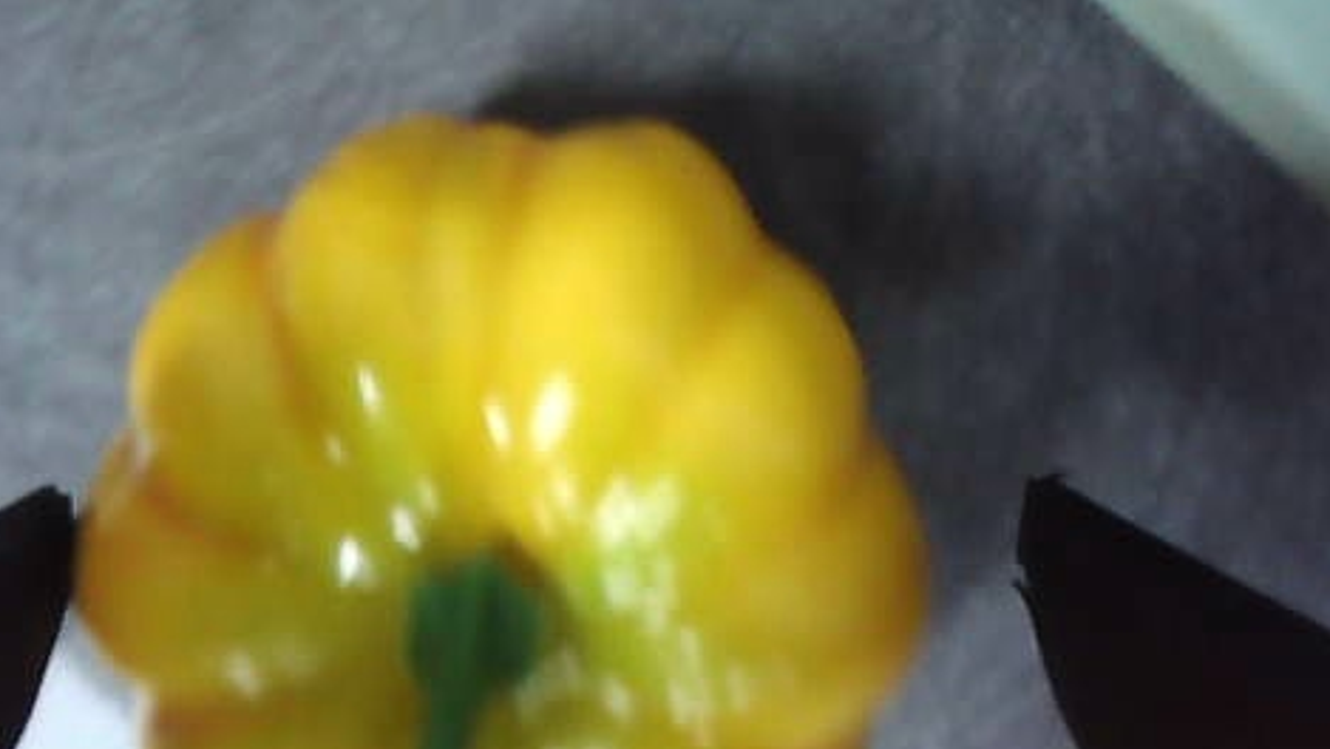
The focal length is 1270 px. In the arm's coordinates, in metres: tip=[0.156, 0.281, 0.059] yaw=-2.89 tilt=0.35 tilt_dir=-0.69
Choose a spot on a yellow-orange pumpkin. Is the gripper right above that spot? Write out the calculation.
Yellow-orange pumpkin: at (497, 495)
Going straight down, the gripper lands at: (554, 527)
Error right in the picture ≈ -0.002 m
Error up in the picture ≈ 0.007 m
Picture right, in the arm's axes = (cos(yaw), sin(yaw)) = (cos(-2.89), sin(-2.89)) = (-0.969, -0.249)
Picture up, in the arm's axes = (-sin(yaw), cos(yaw)) = (0.249, -0.969)
Move = error right · picture right + error up · picture up = -0.002 · (-0.969, -0.249) + 0.007 · (0.249, -0.969) = (0.004, -0.006) m
New position = tip + move = (0.156, 0.281) + (0.004, -0.006) = (0.160, 0.275) m
Length of the move = √(0.004² + (-0.006)²) = 0.007 m
Lined up (within 0.02 m)? 0.007 < 0.02, so yes
